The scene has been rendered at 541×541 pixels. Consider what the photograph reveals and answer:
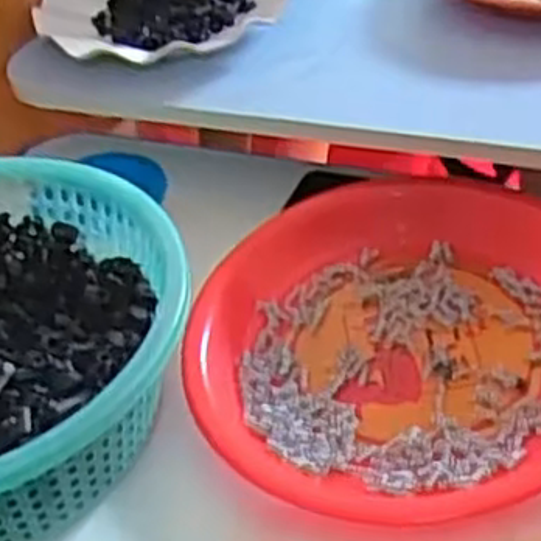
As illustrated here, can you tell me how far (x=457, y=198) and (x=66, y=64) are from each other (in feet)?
0.936

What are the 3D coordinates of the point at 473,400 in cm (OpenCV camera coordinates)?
(10.2, 6.5, 53.4)

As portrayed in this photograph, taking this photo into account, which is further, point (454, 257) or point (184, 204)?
point (184, 204)

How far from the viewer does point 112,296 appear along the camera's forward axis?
0.574 m

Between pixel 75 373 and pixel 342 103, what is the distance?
0.813 ft

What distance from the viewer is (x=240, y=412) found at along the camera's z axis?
546 mm

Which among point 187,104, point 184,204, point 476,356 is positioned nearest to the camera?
point 476,356

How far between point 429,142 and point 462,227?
0.172 feet

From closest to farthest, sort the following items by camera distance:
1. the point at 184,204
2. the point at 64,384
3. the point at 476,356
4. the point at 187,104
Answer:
the point at 64,384 → the point at 476,356 → the point at 187,104 → the point at 184,204

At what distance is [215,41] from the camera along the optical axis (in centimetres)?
71.3

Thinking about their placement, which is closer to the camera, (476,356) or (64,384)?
(64,384)

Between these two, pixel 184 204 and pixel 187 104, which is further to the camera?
pixel 184 204

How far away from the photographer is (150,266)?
563 millimetres

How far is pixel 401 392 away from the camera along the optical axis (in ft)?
1.792

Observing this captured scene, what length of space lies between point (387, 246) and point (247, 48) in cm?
18.3

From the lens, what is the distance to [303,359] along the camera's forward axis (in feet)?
1.869

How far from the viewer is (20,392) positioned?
492 mm

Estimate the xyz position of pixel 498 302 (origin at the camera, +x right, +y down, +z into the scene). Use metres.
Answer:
(0.124, 0.017, 0.579)

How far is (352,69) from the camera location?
2.236ft

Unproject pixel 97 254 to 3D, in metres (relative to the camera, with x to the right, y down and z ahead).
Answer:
(-0.098, -0.009, 0.607)

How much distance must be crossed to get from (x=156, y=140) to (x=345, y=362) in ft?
0.904

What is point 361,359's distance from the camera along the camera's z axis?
56.6 centimetres
